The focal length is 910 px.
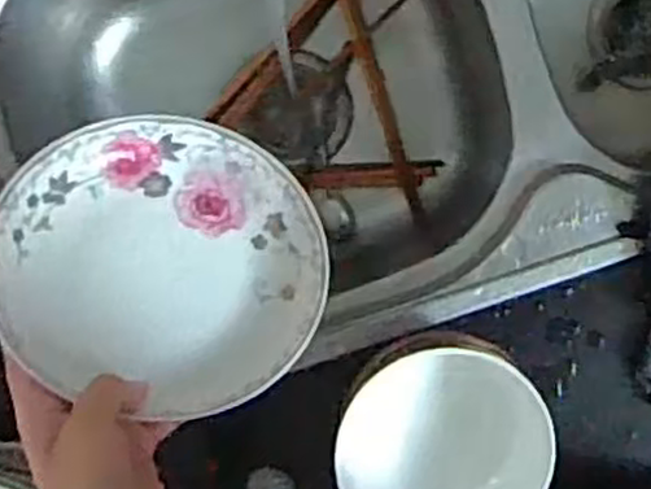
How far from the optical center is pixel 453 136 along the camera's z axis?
0.812 metres

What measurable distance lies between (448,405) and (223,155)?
0.684 ft

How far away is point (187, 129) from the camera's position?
1.825 ft

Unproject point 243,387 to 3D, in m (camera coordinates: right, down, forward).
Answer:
(-0.041, 0.075, 0.503)

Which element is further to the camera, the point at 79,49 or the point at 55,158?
the point at 79,49

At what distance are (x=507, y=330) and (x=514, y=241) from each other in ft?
0.204

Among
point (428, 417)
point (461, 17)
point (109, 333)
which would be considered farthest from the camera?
point (461, 17)

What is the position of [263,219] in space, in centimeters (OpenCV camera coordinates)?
(-3.5, -1.5, 55.6)

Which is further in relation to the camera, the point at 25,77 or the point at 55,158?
the point at 25,77

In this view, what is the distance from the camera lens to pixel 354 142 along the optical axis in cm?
84.0

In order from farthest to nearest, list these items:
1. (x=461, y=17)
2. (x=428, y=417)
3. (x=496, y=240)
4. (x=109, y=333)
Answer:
1. (x=461, y=17)
2. (x=496, y=240)
3. (x=428, y=417)
4. (x=109, y=333)

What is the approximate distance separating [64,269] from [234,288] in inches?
3.52

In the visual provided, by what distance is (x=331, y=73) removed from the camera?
0.838m

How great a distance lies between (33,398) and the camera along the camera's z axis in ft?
1.536

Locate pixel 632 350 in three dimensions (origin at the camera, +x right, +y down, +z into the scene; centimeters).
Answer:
(22.0, 7.8, 63.8)

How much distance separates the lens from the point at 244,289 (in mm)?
542

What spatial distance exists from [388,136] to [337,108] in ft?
0.172

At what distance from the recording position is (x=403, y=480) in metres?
0.571

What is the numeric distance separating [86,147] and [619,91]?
0.474m

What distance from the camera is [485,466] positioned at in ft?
1.957

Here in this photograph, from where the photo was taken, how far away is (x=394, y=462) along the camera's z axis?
0.567 meters

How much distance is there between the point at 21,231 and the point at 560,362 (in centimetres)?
35.9

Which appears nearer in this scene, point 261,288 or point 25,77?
point 261,288
